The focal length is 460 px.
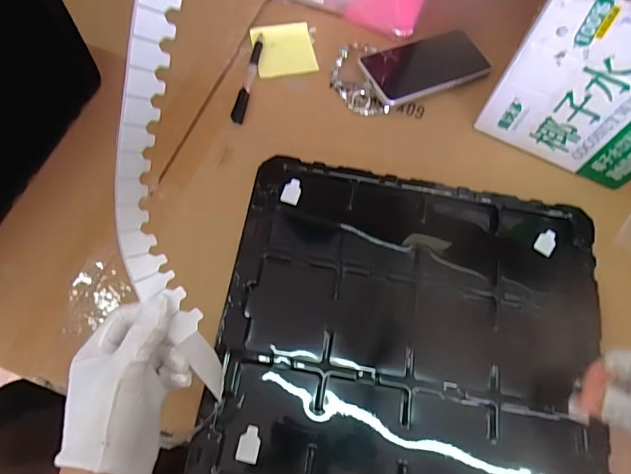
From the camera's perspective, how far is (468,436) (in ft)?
1.389

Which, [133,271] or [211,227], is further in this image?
[211,227]

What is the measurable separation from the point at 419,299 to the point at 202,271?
22.1 cm

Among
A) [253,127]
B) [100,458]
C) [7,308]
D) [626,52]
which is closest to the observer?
[100,458]

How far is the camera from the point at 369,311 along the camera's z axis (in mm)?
468

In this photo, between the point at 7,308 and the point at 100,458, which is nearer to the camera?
the point at 100,458

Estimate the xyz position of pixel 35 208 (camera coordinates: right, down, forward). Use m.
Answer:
(-0.299, -0.030, 0.493)

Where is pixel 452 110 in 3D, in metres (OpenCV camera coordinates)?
(0.169, -0.156, 0.571)

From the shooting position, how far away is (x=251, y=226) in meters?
0.493

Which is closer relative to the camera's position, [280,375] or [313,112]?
[280,375]

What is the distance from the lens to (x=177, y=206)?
0.481 metres

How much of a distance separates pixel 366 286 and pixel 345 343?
63mm

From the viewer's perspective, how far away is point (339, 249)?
0.487 meters

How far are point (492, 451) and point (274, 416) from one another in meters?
0.200

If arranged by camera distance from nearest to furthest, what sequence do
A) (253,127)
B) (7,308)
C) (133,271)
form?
(133,271)
(7,308)
(253,127)

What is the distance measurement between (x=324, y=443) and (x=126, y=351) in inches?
8.06

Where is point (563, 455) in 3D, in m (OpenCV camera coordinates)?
(0.223, 0.196, 0.416)

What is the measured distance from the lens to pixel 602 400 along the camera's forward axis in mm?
394

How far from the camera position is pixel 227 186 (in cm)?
50.8

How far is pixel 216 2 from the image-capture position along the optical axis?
0.603 m

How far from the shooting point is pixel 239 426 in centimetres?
42.0

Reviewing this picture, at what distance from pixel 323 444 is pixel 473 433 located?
0.139 metres

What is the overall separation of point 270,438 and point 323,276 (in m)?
0.161
